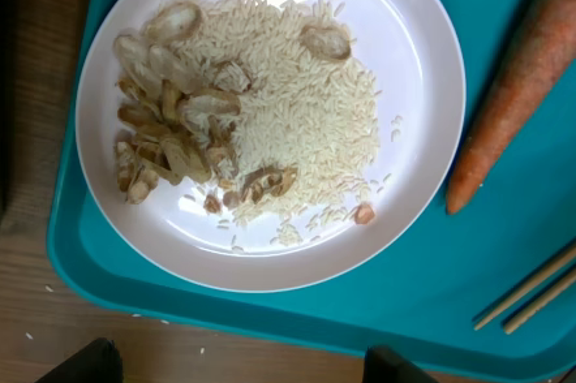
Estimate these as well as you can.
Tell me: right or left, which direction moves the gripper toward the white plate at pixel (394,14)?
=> Right.
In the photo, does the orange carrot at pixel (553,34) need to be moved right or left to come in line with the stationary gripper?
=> Left.
